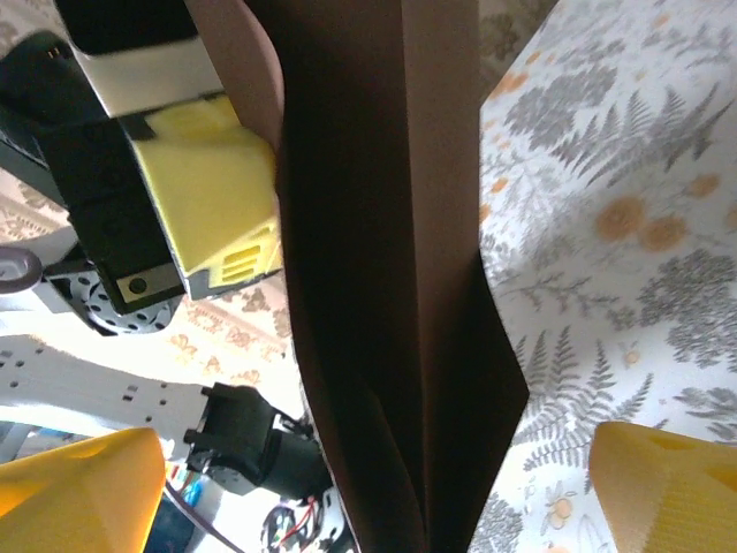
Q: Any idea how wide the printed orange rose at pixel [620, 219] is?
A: 1.5 inches
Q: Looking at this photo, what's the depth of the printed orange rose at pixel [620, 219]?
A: 13.3 inches
